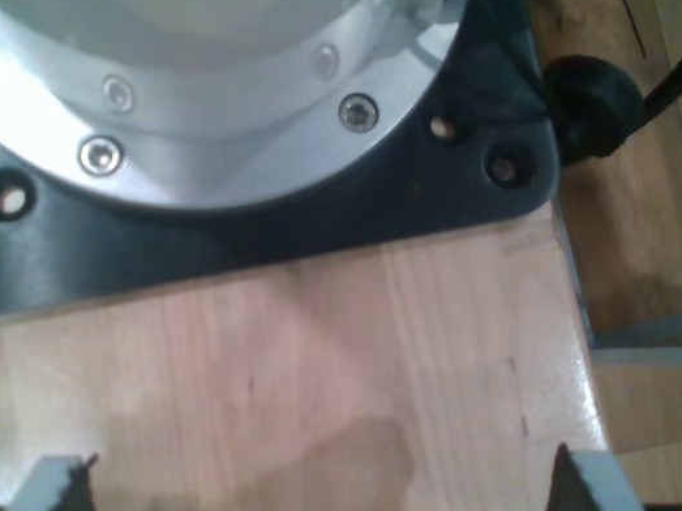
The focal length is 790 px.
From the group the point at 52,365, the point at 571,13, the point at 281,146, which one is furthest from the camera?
the point at 571,13

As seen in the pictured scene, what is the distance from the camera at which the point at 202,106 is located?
0.376 ft

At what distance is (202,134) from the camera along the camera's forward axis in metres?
0.13

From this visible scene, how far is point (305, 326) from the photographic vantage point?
0.18m

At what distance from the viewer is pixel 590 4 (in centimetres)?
100.5

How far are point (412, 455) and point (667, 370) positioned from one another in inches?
32.29

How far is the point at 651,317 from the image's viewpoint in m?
0.95

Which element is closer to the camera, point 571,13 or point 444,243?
point 444,243

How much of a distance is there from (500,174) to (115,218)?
8.8cm

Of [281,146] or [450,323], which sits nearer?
[281,146]

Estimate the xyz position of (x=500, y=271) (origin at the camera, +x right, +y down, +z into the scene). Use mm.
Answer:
(38, 4, 188)

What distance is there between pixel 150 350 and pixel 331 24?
0.326 feet

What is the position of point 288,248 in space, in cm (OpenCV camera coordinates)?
(-1.1, -0.1, 16.1)

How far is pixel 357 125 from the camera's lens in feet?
0.52

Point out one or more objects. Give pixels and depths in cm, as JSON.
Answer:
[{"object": "pale wooden counter", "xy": [316, 369], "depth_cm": 18.0}]

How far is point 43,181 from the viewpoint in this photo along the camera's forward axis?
161 mm

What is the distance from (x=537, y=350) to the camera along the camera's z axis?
7.35 inches
